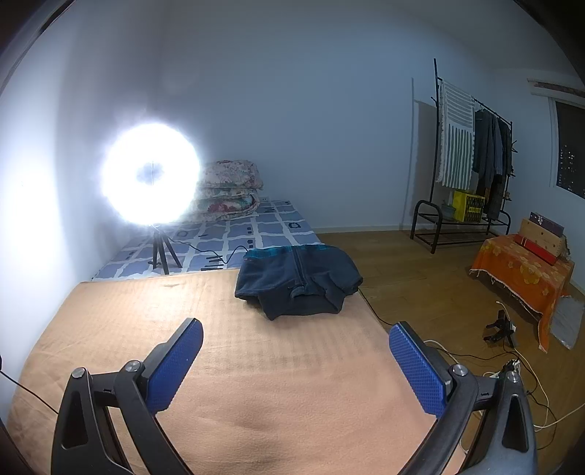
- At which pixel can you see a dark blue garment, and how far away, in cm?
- (298,279), 55.2cm
